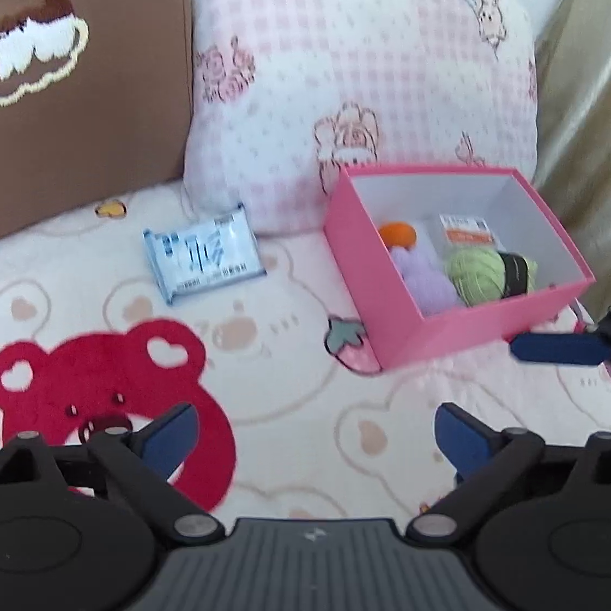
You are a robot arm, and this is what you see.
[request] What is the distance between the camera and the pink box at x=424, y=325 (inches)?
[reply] 13.5 in
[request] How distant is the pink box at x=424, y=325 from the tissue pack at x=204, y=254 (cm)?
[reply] 23.9 cm
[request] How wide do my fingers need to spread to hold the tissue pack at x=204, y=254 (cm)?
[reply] 7.4 cm
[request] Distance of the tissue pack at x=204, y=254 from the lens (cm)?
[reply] 42.5 cm
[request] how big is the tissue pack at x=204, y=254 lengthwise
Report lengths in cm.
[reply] 12.1 cm
